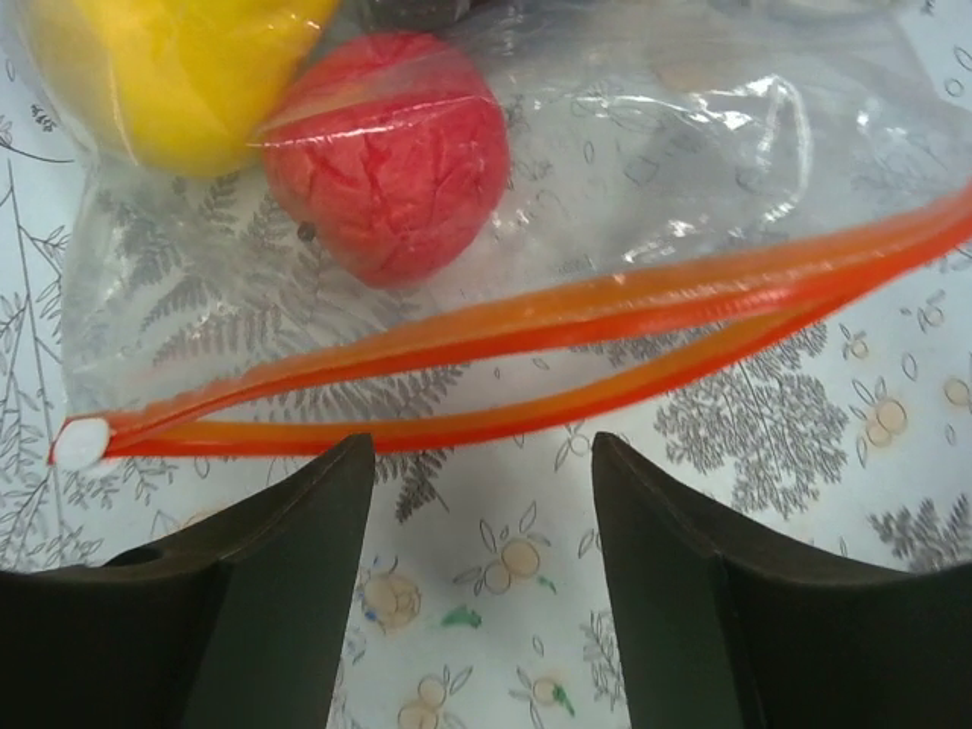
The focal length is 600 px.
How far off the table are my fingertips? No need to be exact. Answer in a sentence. The fingertips are 5 cm off the table.
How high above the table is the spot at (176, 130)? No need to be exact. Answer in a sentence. The spot at (176, 130) is 5 cm above the table.
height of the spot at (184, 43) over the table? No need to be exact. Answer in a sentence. Relative to the table, the height of the spot at (184, 43) is 6 cm.
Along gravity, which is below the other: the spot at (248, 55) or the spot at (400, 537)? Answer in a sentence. Of the spot at (248, 55) and the spot at (400, 537), the spot at (400, 537) is lower.
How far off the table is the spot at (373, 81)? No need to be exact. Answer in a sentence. Measured up from the table, the spot at (373, 81) is at 5 cm.
